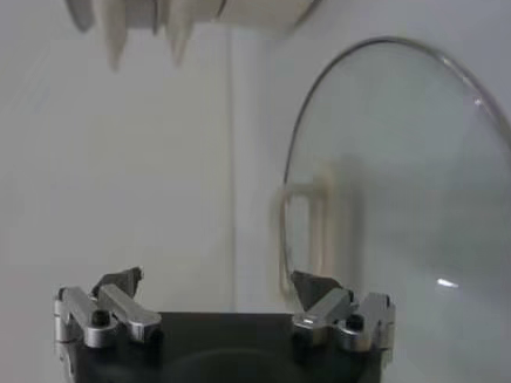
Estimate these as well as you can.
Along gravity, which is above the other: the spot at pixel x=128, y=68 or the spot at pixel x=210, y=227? It's the spot at pixel x=128, y=68.
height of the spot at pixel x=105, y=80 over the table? It's 209mm up.
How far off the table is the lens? It's 194mm up.
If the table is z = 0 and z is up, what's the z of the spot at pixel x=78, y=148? It's 259mm up.
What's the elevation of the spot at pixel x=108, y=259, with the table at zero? Its height is 223mm.
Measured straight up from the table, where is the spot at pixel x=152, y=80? Its height is 130mm.
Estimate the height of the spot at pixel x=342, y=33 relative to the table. It's 0mm up.
